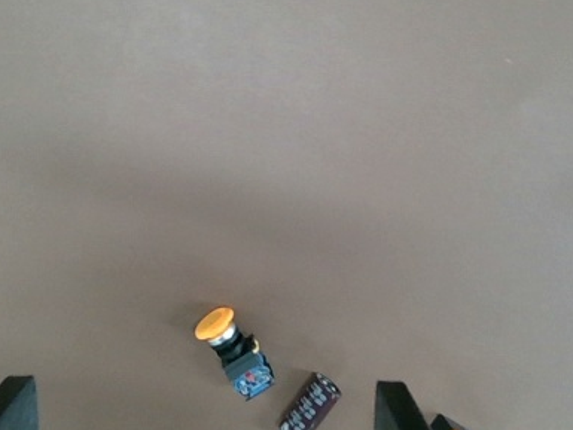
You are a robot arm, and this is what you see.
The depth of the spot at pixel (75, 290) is 50.9 cm.
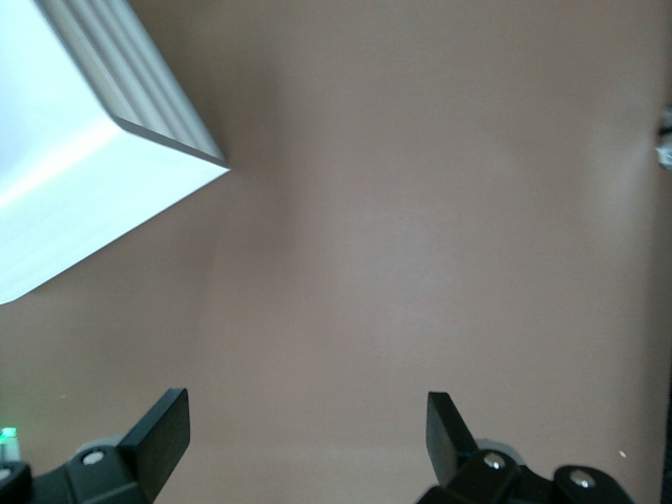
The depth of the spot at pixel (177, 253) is 55.1 cm.
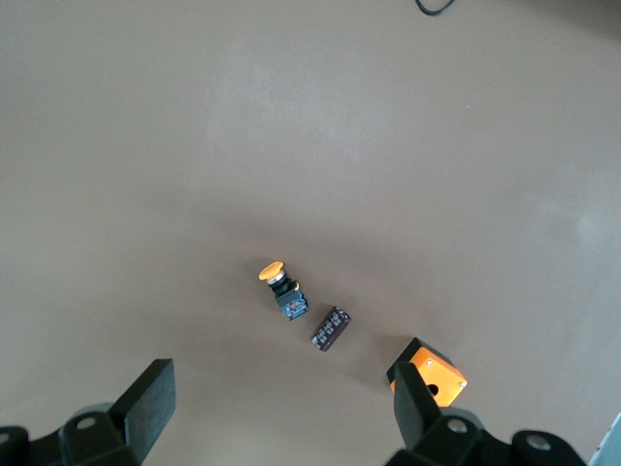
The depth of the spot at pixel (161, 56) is 48.5 cm.
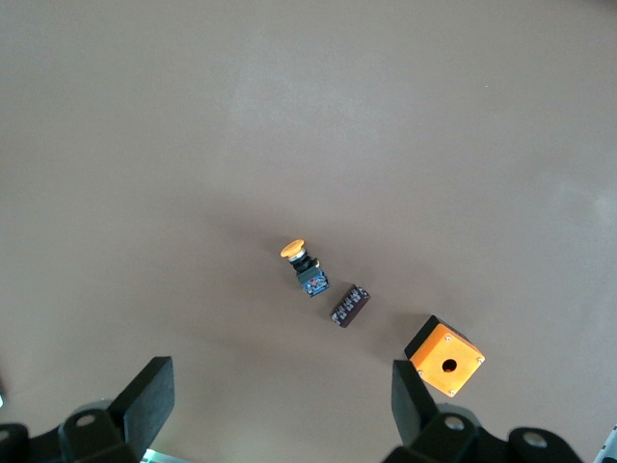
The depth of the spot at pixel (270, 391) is 60.5 cm.
